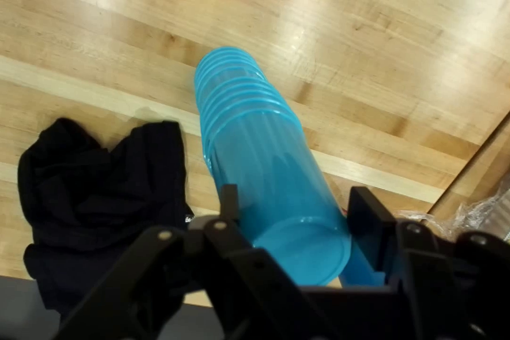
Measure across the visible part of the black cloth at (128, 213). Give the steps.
True size ≈ 17.5 cm
Endpoints: (28, 221), (189, 209)
Size in pixels = sqrt((189 - 28)^2 + (221 - 209)^2) = 161 px
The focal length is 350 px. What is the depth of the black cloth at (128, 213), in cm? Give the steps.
Depth = focal length * true size / size in pixels = 350 * 17.5 / 161 = 38.0 cm
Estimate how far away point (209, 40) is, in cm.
36.5
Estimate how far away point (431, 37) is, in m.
0.388
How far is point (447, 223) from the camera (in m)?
0.530
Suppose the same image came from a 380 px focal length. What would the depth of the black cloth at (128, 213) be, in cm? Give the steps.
Depth = focal length * true size / size in pixels = 380 * 17.5 / 161 = 41.3 cm
